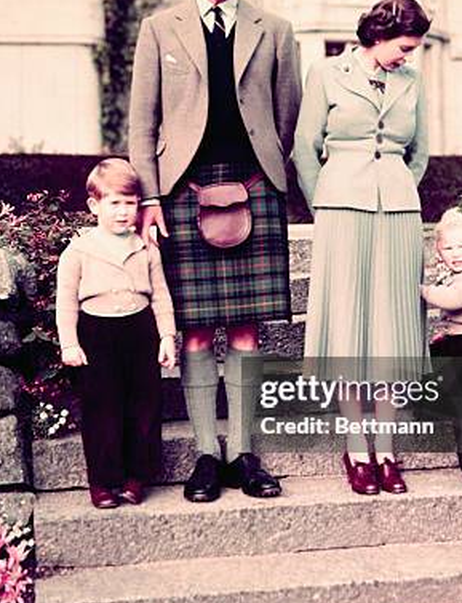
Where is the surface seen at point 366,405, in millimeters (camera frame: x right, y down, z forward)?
(477, 364, 4198)

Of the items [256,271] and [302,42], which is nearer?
[256,271]

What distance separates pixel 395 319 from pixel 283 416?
0.66 metres

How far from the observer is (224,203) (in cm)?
402

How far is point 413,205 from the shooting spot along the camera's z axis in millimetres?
4135

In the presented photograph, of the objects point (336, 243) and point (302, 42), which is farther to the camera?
point (302, 42)

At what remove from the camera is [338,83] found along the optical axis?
4145 millimetres

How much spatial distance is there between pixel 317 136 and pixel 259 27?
0.43 meters

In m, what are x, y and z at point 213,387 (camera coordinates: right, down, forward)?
(-0.06, 0.30, 4.14)

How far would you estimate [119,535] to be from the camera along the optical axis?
157 inches

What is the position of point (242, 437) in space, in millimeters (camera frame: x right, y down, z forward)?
(40, 476, 4214)

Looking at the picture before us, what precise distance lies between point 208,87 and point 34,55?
35.8 feet

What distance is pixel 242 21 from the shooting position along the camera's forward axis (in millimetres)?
4137

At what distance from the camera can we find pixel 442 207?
10.2 m

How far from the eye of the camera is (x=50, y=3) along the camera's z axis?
1439 centimetres

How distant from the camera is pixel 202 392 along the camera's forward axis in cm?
411

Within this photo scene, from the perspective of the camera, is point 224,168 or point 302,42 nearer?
point 224,168

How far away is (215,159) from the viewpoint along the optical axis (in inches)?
162

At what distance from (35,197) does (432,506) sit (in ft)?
7.56

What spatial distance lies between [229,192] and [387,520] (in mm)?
1251

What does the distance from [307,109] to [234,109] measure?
0.27 metres
